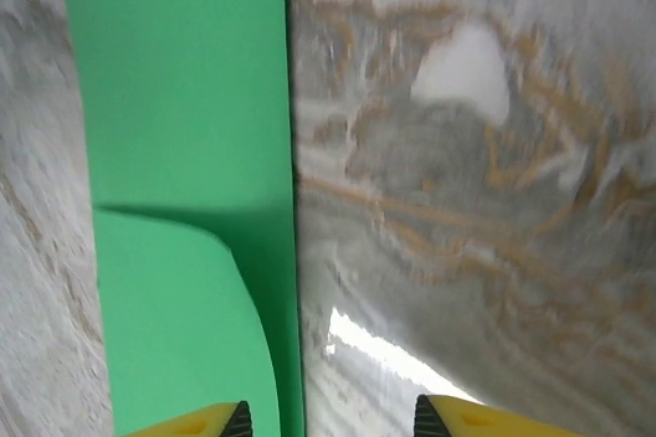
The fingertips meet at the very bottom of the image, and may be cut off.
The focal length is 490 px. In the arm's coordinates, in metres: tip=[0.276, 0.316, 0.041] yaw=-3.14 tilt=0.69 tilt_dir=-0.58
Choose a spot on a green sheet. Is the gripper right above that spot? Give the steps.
Green sheet: pixel (178, 19)
Spot straight below the gripper: (396, 377)
Offset right in the image ≈ -0.068 m
Offset up in the image ≈ 0.096 m
Image right, in the arm's axes = (cos(yaw), sin(yaw)) = (cos(-3.14), sin(-3.14)) = (-1.000, -0.002)
Image up, in the arm's axes = (-sin(yaw), cos(yaw)) = (0.002, -1.000)
Move = offset right × image right + offset up × image up = -0.068 × (-1.000, -0.002) + 0.096 × (0.002, -1.000) = (0.068, -0.096) m
Target = tip + move = (0.276, 0.316) + (0.068, -0.096) = (0.344, 0.220) m
Distance to move = √(0.068² + (-0.096)²) = 0.118 m
Lined up (within 0.02 m)? 0.118 ≥ 0.02, so no
